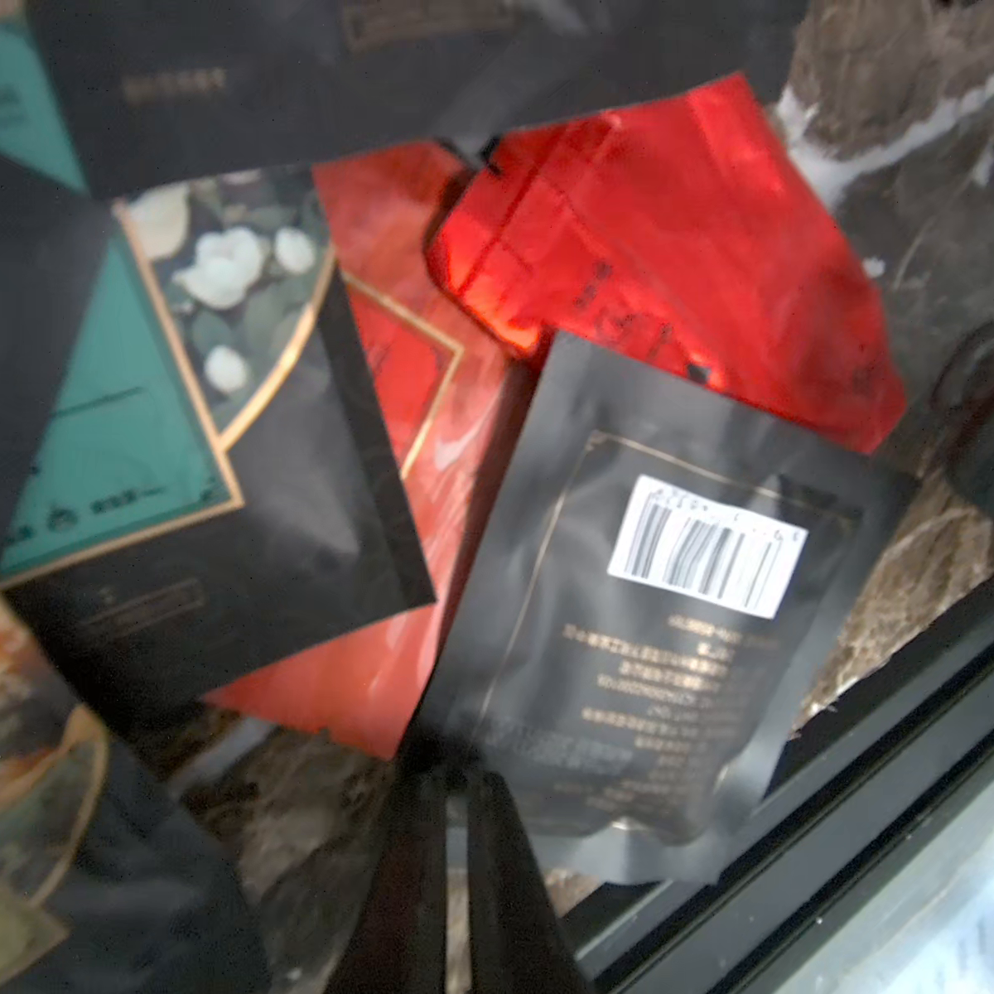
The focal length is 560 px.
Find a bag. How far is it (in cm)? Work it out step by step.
Location: (685, 536)
Edge pixels: (561, 835), (738, 404)
Span in the image = √((738 − 561)² + (835 − 404)²) = 466 px
Actual span ≈ 7.9 cm
Depth = focal length × actual span ÷ span in the image = 560 × 7.9 ÷ 466 = 9.5 cm
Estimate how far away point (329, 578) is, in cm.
7.6
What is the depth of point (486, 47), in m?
0.07
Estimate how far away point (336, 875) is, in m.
0.09
